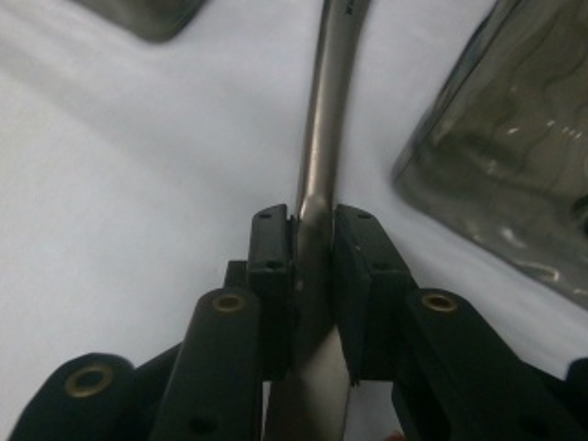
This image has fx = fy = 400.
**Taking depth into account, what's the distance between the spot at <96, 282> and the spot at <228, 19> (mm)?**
99mm

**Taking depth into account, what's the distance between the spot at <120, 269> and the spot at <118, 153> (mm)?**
37mm

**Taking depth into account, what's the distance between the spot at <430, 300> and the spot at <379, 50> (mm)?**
98mm

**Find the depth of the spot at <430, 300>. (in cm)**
7.2cm

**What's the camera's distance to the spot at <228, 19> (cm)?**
14.0cm

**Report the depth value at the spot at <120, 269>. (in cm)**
11.0cm

